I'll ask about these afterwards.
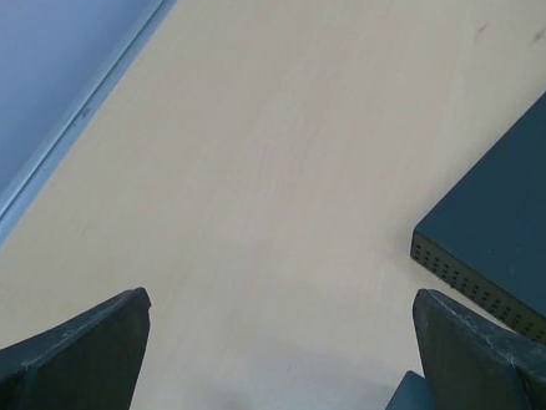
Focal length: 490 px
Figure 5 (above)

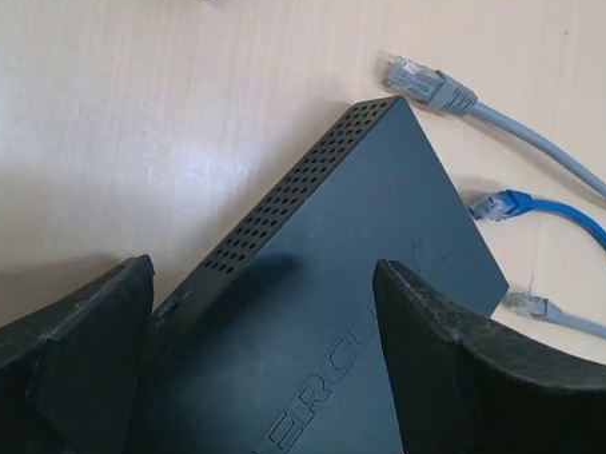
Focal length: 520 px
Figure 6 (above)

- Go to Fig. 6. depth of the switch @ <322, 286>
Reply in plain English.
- Depth: 165 mm.
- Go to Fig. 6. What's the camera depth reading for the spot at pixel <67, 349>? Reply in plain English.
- The depth is 90 mm.
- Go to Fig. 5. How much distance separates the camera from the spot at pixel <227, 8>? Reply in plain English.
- I'd estimate 357 mm.
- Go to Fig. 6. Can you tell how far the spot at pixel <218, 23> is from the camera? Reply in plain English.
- 165 mm or so.
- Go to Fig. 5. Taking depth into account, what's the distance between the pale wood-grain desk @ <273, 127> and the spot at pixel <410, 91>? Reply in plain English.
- Straight line: 81 mm.
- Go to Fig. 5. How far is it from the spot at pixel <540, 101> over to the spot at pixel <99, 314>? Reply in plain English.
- They're about 214 mm apart.
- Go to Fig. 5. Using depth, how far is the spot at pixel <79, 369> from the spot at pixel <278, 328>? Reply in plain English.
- Around 119 mm, point to point.
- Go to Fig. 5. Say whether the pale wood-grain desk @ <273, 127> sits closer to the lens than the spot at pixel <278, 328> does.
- no
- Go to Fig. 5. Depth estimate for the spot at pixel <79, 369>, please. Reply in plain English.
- Depth: 105 mm.
